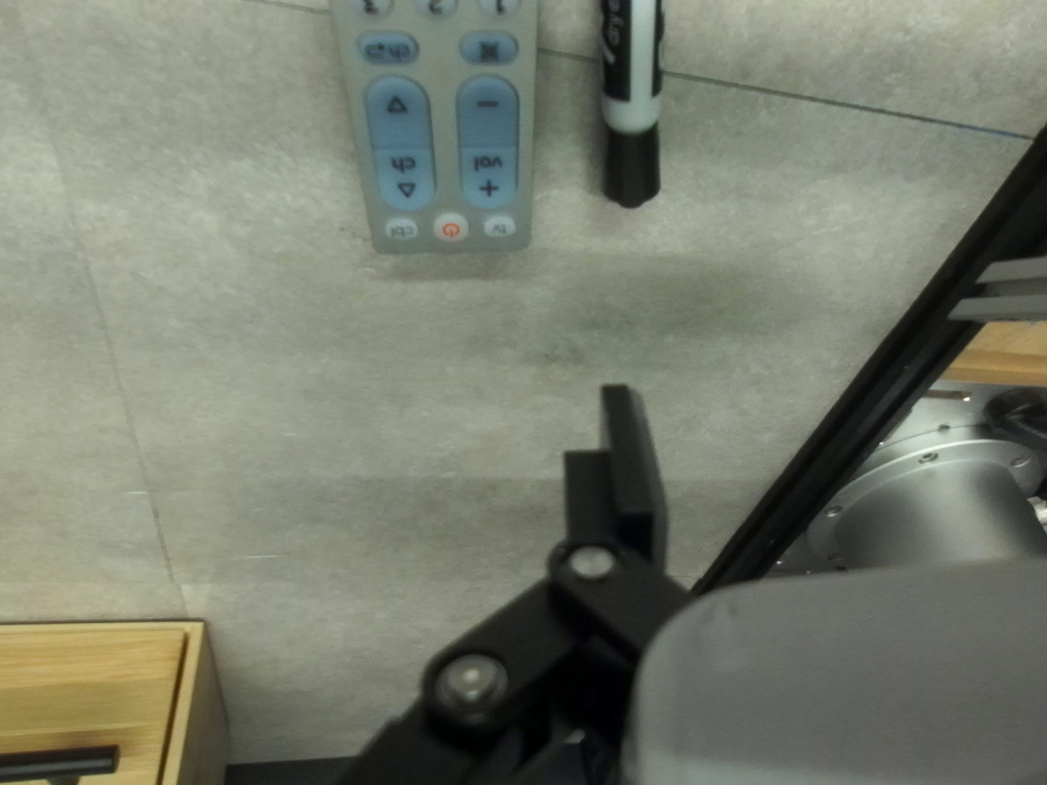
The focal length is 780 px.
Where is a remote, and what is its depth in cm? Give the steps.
Location: (444, 131)
Endpoints: (352, 126), (534, 126)
Size in the image = 534 - 352 = 182 px
Real size ≈ 4.6 cm
Distance from the camera = focal length × real size / size in the image = 780 × 4.6 / 182 = 19.7 cm
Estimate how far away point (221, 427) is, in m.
0.314
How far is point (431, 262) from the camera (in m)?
0.263
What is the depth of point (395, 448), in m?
0.340
